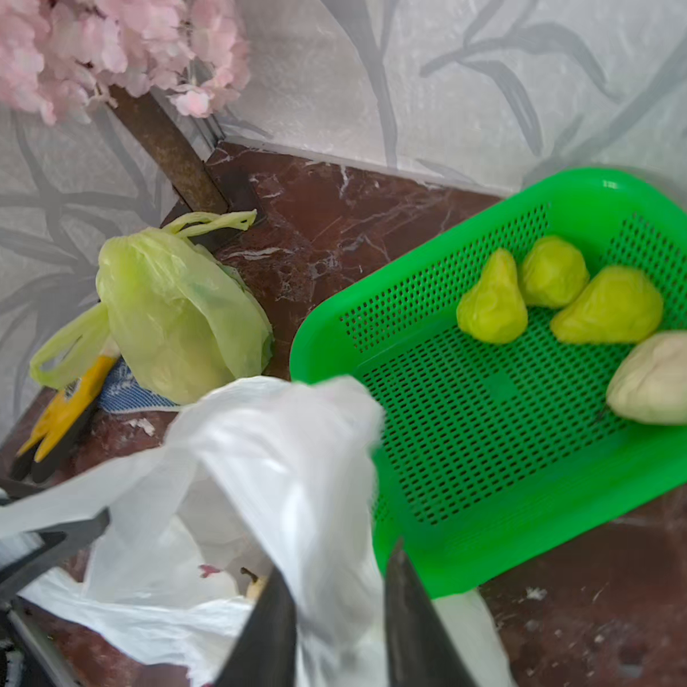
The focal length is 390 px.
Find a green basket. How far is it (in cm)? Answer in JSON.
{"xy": [487, 476], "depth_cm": 38.2}
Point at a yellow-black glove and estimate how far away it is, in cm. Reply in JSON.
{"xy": [65, 416], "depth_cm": 52.2}
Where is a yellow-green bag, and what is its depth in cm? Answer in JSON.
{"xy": [178, 321], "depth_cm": 41.7}
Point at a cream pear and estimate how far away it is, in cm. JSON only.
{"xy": [674, 378], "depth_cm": 31.5}
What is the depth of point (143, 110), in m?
0.47
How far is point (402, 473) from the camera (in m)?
0.41
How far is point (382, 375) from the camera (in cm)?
45.5
